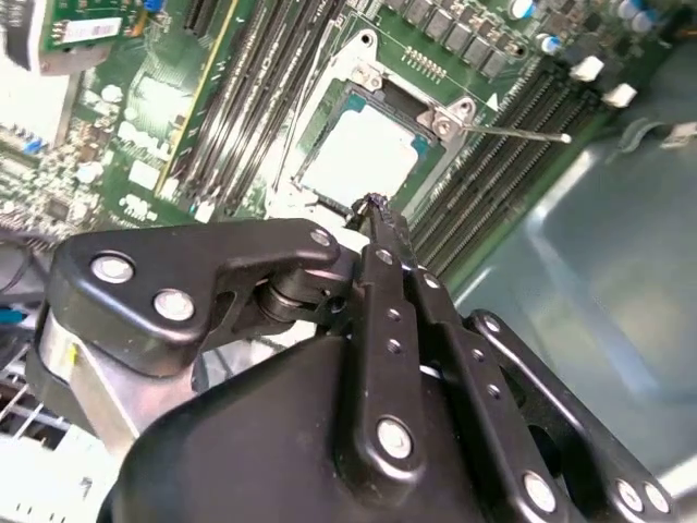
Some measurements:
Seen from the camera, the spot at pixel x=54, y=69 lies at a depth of 5.8 in.
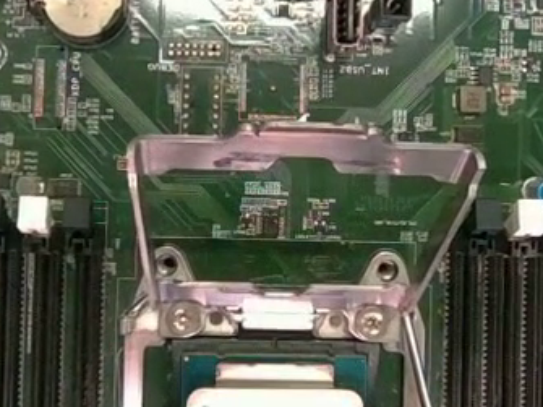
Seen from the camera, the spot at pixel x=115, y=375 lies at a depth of 6.3 in.
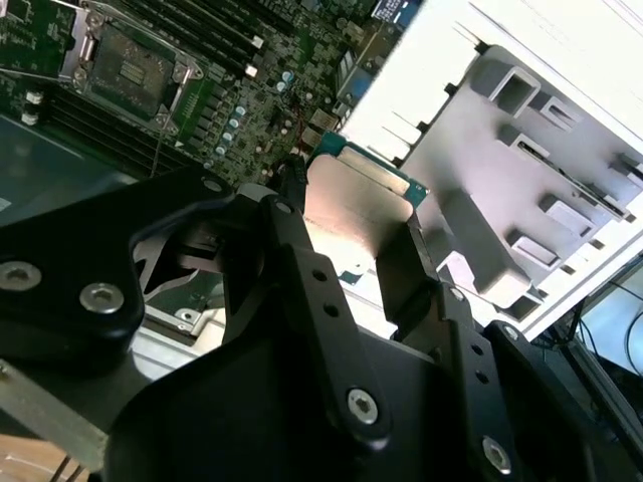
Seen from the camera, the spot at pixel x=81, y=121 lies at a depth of 13.7 in.
